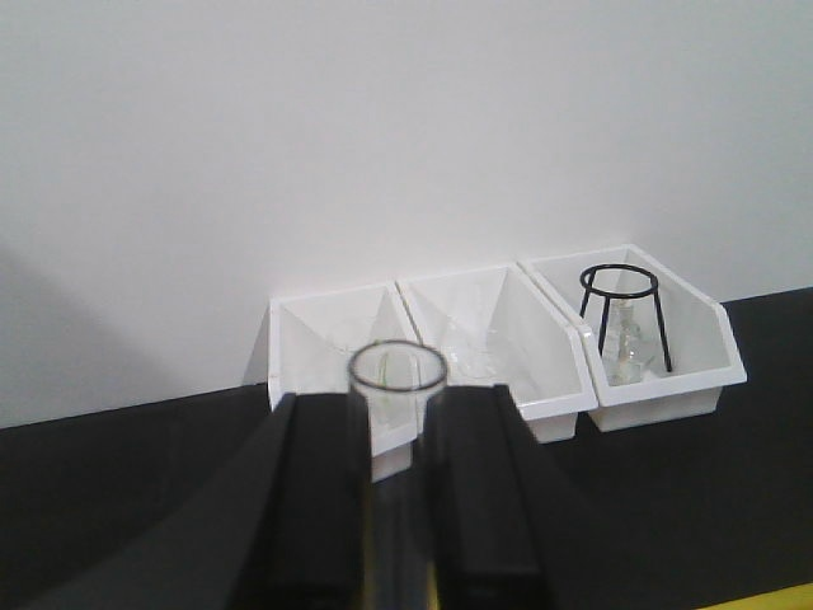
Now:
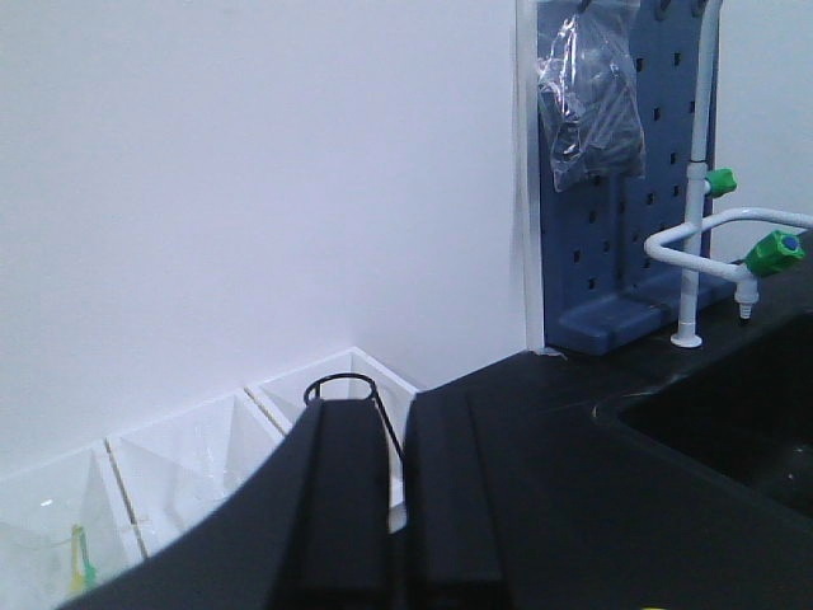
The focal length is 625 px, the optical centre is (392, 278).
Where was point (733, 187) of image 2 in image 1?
out of view
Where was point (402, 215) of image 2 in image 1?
[716, 110]
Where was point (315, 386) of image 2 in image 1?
[590, 272]
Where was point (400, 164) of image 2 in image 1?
[728, 52]
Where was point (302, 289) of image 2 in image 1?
[592, 175]
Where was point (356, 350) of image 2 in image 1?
[632, 246]
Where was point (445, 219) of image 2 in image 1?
[765, 121]
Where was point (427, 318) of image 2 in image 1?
[717, 228]
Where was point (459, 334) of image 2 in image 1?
[749, 253]
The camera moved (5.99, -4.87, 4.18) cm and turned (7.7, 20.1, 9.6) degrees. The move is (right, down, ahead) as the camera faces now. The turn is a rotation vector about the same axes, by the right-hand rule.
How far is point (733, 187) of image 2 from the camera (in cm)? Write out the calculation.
In image 1: out of view, so can't triangulate
Depth ≈ 91.0 cm
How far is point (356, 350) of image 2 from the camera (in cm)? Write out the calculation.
In image 1: (632, 246)
Lens distortion: small
With the camera's turn undone = (632, 246) rotated by (-7.7, -20.1, -9.6) degrees = (401, 311)
Shift in x = 401 − 356 = 45 px
Pixels from centre = 401 − 392 = 9 px
Depth = (focal length × move right − pixels from centre × move ahead) / shift = (625 × 5.99 − 9 × 4.18) / 45 = (3743.75 − 37.62) / 45 = 3706.13 / 45 = 82.4 cm
